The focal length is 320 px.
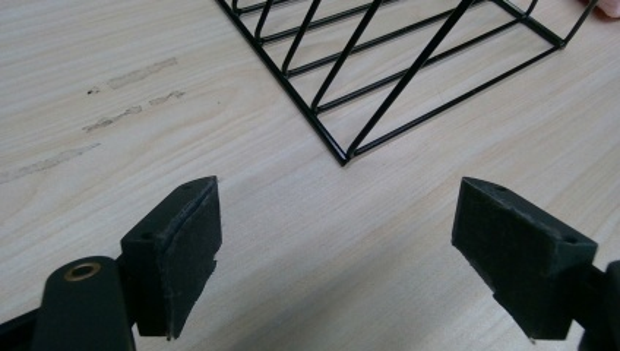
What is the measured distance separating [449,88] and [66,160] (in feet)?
0.695

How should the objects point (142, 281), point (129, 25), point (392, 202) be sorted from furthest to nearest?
point (129, 25)
point (392, 202)
point (142, 281)

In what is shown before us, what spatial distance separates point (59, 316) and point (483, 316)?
0.144 m

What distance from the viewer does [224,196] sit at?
149mm

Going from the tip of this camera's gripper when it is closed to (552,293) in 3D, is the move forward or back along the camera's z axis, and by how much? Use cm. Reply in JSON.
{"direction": "back", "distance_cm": 4.8}

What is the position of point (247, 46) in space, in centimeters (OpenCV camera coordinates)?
(-3.9, -8.0, 19.6)

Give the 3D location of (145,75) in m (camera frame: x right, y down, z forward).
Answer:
(-0.093, -0.057, 0.179)

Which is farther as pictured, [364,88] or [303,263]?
[364,88]

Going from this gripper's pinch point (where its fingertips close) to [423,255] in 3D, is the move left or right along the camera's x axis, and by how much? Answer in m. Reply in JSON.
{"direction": "right", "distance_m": 0.041}

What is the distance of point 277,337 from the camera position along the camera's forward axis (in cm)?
12.3

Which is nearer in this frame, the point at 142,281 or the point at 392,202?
the point at 142,281

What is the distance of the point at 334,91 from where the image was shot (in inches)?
7.30

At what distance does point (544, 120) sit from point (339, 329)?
17.0 centimetres

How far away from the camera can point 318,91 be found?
18.3 centimetres

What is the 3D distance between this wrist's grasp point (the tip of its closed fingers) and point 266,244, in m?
0.045

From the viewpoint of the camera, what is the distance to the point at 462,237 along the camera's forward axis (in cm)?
9.3

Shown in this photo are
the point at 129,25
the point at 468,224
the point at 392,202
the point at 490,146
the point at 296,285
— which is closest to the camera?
the point at 468,224

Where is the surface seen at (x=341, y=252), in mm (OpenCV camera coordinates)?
(14, 34, 141)

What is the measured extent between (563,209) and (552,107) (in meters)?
0.071

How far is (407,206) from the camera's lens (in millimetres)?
153

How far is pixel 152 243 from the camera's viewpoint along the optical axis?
0.203 ft

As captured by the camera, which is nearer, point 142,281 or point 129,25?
point 142,281

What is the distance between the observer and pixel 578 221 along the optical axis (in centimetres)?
15.7

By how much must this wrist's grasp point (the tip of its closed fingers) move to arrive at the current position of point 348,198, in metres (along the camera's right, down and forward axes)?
(0.009, 0.003, 0.040)

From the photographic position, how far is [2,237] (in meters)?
0.132

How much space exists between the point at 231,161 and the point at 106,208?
5.9 cm
